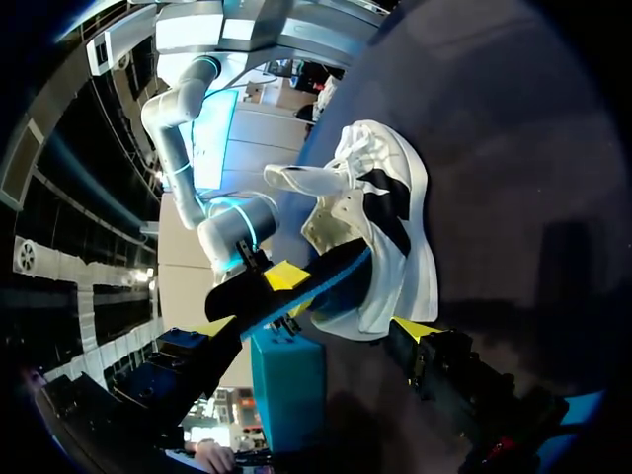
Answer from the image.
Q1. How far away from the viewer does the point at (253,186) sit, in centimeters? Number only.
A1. 225.8

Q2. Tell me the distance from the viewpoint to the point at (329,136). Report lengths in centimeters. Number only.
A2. 48.8

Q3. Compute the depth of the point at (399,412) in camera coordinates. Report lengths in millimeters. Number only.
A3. 193

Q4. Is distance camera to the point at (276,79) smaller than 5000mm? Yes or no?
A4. yes

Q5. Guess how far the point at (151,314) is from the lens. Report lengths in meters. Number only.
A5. 4.673

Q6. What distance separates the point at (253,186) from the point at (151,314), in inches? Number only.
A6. 223.9

